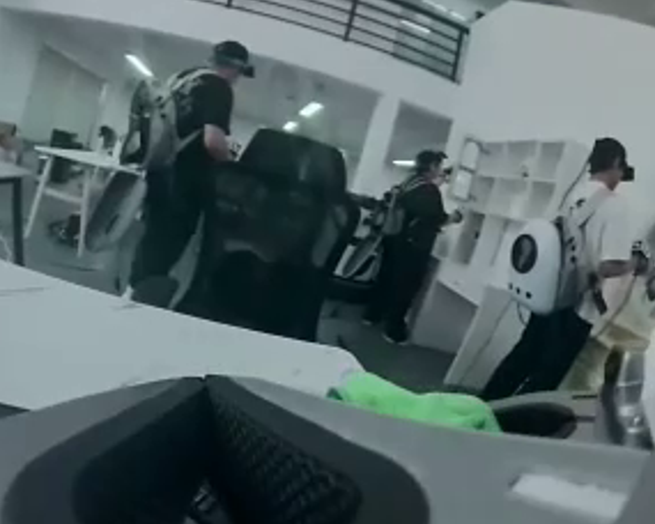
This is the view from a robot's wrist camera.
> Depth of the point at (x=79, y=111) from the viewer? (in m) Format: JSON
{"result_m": 4.81}
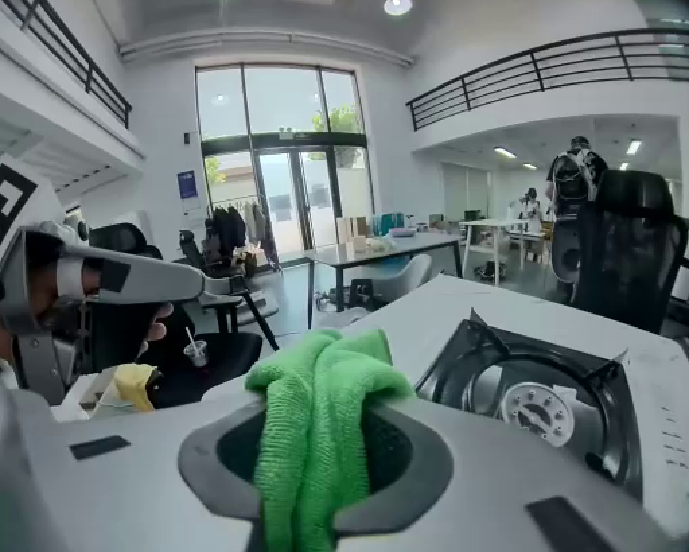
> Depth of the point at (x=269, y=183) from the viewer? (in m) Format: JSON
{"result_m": 3.62}
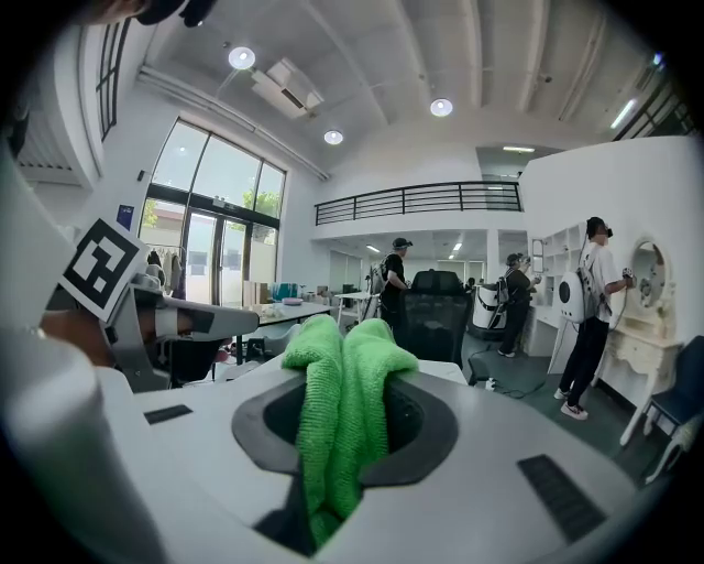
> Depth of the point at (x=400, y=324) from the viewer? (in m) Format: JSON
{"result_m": 1.18}
